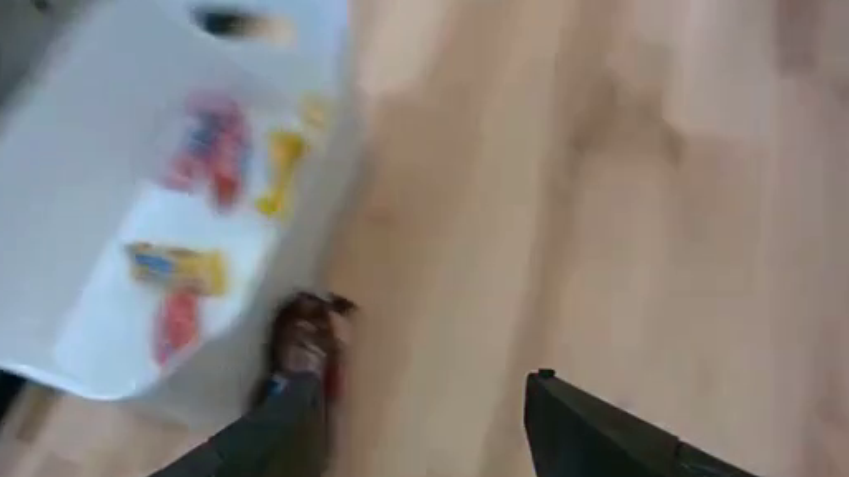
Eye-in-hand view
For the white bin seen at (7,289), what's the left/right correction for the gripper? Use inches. 7 to the left
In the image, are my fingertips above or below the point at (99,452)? above
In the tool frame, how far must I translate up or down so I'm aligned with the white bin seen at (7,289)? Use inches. 1 down
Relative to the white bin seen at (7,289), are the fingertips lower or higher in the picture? lower
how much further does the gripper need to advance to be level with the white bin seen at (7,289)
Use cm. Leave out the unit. 14
